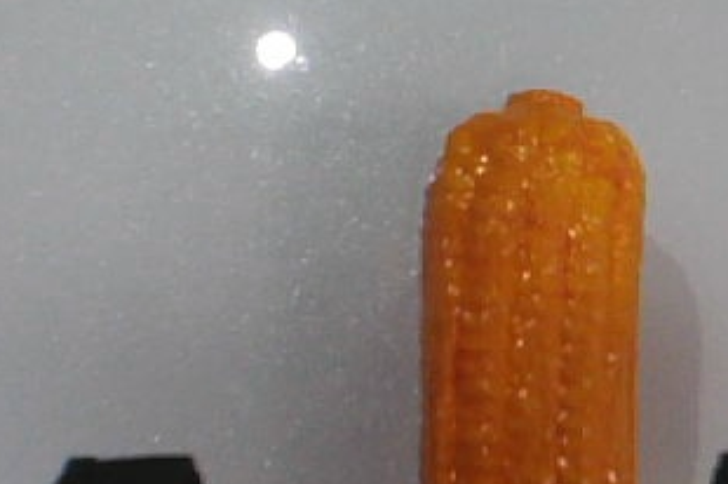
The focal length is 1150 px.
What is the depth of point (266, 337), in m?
0.26
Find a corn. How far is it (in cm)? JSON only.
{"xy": [538, 186], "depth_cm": 22.2}
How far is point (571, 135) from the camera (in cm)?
22.6
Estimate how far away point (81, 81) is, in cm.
29.0
